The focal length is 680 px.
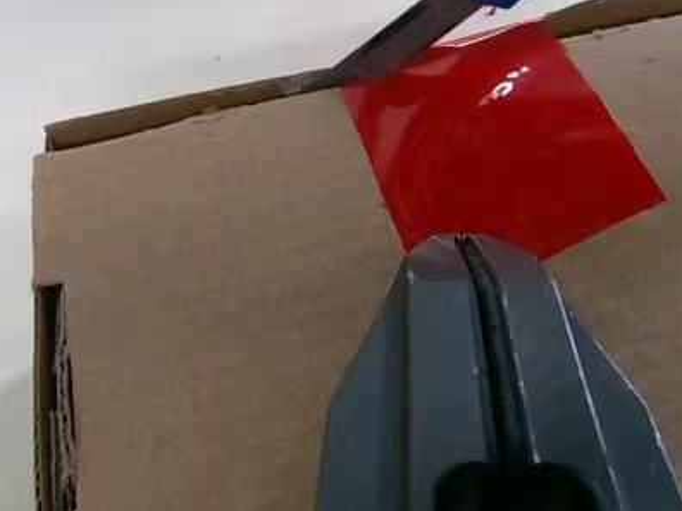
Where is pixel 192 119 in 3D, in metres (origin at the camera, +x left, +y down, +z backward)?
(0.028, -0.026, -0.130)

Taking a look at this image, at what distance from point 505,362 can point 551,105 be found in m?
0.077

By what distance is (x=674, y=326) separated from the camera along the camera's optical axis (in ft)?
0.329

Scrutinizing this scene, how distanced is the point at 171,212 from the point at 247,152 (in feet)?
0.057

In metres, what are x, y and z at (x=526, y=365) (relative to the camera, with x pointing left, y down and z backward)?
(-0.017, 0.010, -0.062)

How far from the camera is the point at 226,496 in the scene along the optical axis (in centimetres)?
9.4

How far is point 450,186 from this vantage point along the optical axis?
11.7cm

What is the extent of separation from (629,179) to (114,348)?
0.089 meters

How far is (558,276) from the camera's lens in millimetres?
108

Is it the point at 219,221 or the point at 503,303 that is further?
the point at 219,221

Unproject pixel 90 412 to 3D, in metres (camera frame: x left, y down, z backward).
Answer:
(0.035, 0.022, -0.102)

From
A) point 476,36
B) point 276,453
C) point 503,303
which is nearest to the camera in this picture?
point 503,303

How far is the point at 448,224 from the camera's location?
113 mm

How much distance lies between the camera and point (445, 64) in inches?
5.17

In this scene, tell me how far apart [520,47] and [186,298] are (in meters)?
0.081

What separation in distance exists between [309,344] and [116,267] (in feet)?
0.115

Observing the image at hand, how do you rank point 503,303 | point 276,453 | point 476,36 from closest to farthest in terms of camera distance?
point 503,303 < point 276,453 < point 476,36

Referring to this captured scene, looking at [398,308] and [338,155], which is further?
[338,155]

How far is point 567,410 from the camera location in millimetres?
59

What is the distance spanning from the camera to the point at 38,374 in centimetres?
10.9

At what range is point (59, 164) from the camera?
0.420ft

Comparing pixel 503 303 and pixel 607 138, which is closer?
pixel 503 303
